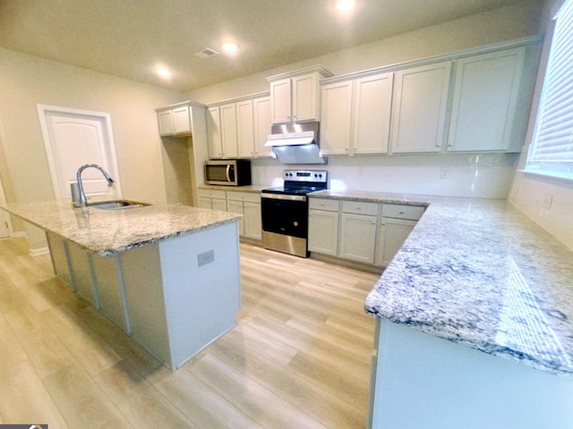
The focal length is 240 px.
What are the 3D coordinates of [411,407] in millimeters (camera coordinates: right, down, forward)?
(353, 548, 680)

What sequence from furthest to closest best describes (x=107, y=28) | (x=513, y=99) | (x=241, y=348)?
(x=107, y=28) → (x=513, y=99) → (x=241, y=348)

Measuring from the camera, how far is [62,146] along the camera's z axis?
372 cm

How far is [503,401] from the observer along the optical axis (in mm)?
574

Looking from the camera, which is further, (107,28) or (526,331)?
(107,28)

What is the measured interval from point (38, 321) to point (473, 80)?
4.41 meters

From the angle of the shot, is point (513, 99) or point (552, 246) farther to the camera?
point (513, 99)

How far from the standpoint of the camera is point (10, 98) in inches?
125

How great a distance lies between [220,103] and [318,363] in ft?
13.2

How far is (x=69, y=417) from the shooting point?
1242 millimetres

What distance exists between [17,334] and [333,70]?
13.7 feet

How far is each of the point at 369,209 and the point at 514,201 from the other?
1.25 m

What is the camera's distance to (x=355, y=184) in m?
3.34

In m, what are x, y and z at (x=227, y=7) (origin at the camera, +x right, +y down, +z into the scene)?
(-0.55, -1.95, 2.29)

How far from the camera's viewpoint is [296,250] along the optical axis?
3.36m

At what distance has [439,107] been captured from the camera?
8.16 ft

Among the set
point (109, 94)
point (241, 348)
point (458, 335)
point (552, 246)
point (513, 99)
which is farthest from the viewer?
point (109, 94)

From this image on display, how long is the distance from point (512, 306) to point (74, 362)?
234 centimetres

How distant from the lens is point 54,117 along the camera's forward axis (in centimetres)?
360

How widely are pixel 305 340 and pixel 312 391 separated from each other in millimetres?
410

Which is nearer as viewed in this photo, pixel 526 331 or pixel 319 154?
pixel 526 331

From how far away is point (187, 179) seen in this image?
542 centimetres

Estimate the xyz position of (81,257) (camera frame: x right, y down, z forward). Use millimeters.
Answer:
(-1835, 387, 2163)
